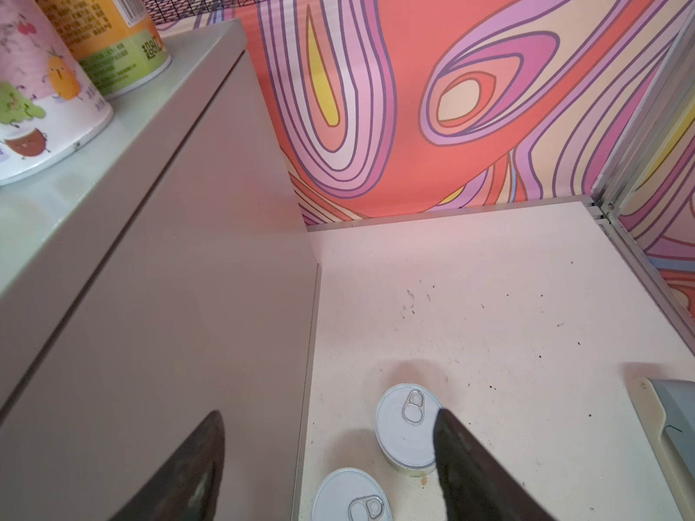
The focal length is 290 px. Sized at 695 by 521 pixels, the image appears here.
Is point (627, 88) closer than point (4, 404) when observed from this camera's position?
No

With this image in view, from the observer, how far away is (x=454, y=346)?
0.412m

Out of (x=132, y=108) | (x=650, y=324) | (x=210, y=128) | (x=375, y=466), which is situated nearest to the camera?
(x=132, y=108)

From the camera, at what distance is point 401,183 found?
55.8cm

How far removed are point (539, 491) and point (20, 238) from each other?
0.439 metres

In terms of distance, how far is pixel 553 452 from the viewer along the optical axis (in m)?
0.330

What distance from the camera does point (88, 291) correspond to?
10.5cm

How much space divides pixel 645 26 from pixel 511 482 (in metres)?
0.559

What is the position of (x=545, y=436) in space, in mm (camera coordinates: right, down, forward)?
(214, 180, 339)

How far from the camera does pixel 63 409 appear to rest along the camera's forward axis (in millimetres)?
93

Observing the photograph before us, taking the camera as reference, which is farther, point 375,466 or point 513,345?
point 513,345

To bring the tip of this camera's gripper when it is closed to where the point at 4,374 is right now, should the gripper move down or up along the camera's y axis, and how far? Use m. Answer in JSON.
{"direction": "up", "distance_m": 0.018}

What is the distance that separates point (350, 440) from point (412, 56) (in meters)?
0.483

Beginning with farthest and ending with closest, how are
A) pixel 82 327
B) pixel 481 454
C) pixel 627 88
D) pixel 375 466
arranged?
pixel 627 88 → pixel 375 466 → pixel 82 327 → pixel 481 454

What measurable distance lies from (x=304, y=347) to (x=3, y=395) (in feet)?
1.089

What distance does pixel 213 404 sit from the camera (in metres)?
0.181

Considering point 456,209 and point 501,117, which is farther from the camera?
point 456,209

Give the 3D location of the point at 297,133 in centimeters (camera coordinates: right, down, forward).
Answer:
(-8.8, -20.4, 49.5)

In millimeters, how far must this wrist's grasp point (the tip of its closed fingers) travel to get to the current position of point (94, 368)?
91

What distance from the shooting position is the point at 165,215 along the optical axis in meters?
0.149

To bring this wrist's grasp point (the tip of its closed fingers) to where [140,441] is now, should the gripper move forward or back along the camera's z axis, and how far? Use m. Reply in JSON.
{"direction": "forward", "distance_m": 0.031}

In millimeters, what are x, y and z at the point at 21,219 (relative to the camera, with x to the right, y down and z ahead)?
(-129, -15, 105)

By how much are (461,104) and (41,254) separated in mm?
510

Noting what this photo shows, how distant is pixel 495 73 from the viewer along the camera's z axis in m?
0.430

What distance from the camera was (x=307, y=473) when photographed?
0.344m

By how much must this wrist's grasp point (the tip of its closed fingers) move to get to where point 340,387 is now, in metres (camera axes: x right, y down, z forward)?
(-0.002, 0.112, 0.303)

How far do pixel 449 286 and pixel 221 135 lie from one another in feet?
1.252
